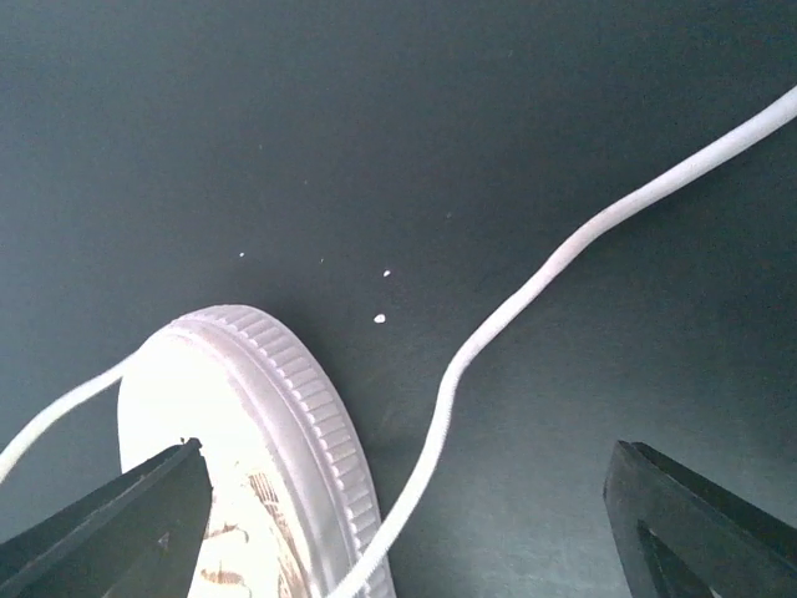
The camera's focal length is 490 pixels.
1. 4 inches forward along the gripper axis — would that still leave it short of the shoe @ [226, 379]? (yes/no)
no
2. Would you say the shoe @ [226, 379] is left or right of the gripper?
left
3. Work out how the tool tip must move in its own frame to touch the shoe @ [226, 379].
left 2.4 inches; down 1.0 inches; forward 2.6 inches
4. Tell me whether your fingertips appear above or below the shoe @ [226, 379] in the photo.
below
